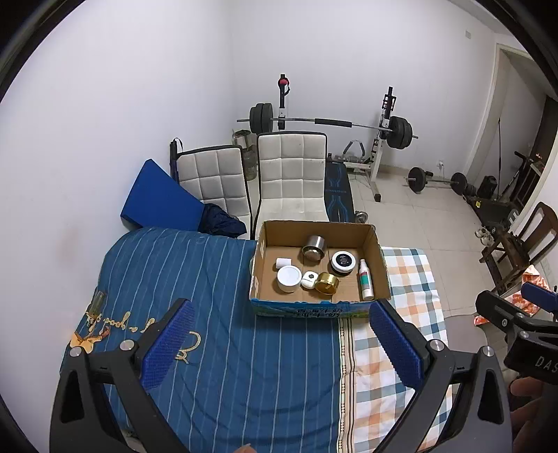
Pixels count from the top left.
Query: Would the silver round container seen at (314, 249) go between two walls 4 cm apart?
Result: no
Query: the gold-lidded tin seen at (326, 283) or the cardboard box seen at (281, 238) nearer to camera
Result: the gold-lidded tin
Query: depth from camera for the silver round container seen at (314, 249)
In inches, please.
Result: 24.1 in
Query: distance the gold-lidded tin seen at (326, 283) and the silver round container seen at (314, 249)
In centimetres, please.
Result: 11.3 cm
